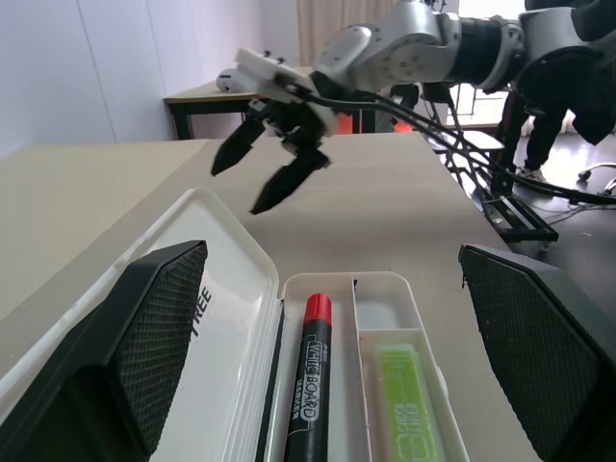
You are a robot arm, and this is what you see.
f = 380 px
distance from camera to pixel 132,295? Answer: Approx. 67 mm
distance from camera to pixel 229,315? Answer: Approx. 197 mm
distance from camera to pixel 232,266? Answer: Approx. 222 mm
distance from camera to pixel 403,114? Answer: Approx. 339 mm
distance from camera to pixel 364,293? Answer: Approx. 266 mm
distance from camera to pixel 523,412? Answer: Approx. 73 mm
